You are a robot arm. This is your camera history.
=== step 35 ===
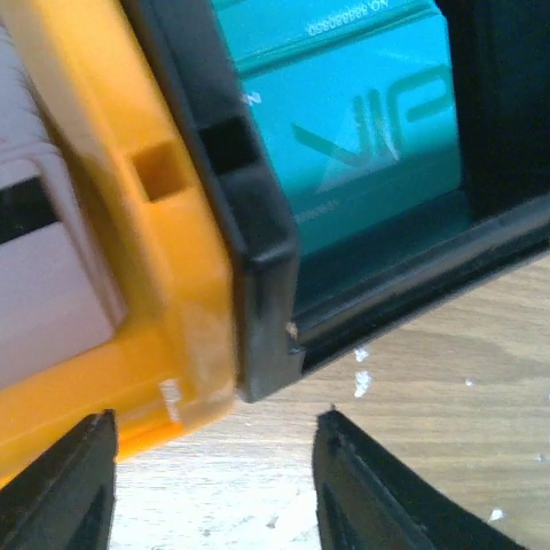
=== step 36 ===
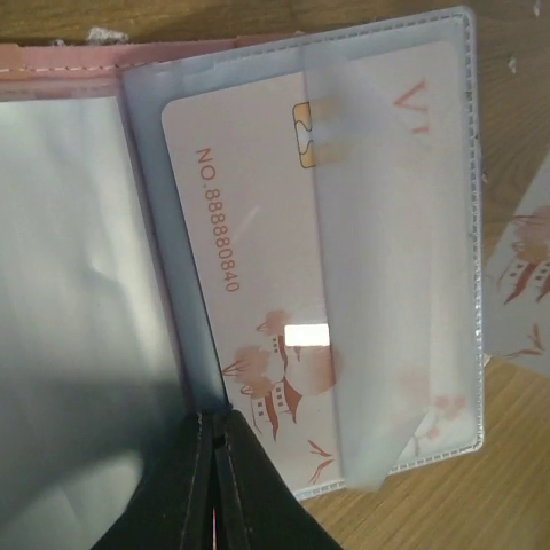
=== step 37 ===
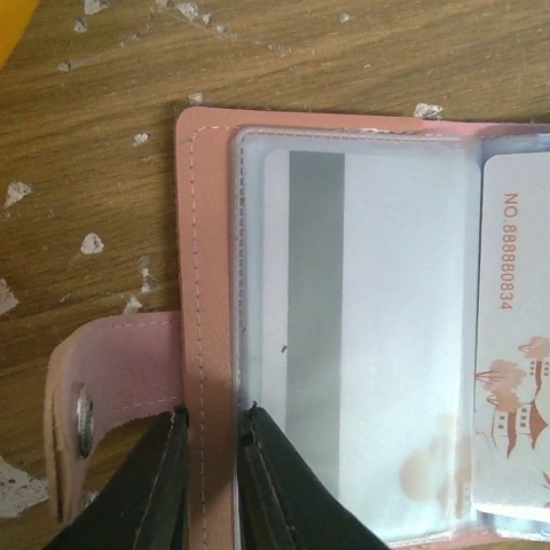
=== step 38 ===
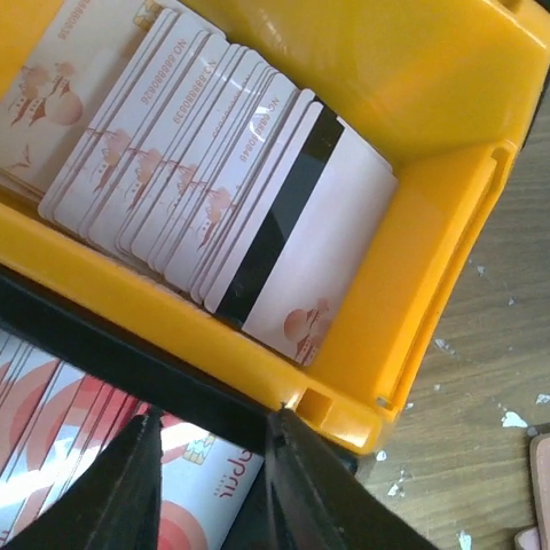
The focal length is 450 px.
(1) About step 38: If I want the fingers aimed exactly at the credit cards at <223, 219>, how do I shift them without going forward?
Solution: 0.4 centimetres to the right, 2.3 centimetres up.
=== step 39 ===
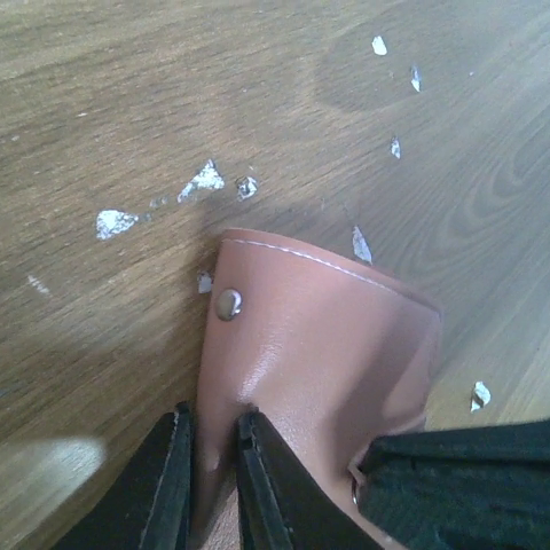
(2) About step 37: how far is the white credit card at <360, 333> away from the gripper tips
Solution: 4.0 centimetres.
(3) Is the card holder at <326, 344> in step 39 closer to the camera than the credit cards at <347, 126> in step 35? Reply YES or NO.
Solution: YES.
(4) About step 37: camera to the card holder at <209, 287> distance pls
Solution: 9.6 centimetres.
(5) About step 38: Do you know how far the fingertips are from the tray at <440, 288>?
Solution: 9.7 centimetres.
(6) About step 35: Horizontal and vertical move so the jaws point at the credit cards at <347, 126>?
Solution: 3.9 centimetres to the right, 5.6 centimetres up.
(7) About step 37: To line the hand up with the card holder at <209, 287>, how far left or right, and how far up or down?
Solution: 0.1 centimetres to the left, 2.9 centimetres up.
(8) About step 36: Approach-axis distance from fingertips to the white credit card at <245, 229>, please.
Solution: 1.0 centimetres.
